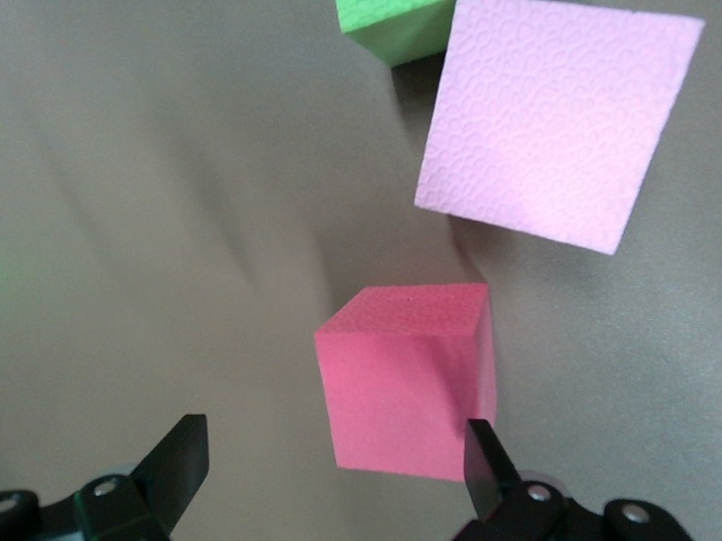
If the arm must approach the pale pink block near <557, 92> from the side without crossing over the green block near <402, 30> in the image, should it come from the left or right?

right

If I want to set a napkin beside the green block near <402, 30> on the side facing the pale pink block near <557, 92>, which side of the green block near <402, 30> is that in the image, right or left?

right

